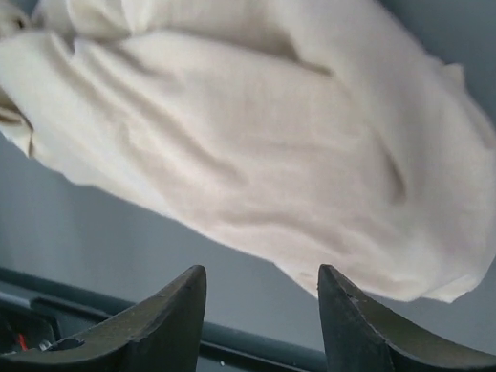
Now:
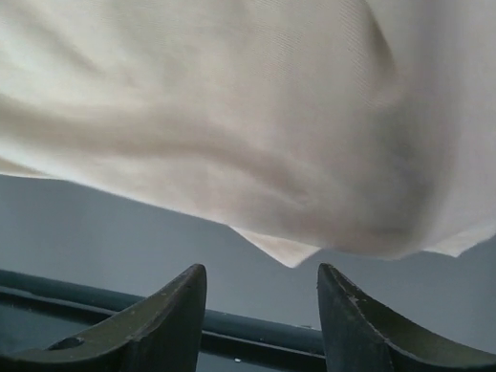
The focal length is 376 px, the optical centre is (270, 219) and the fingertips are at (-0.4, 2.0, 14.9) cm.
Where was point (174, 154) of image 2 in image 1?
[259, 220]
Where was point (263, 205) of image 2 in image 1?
[316, 256]
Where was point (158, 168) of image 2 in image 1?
[245, 229]
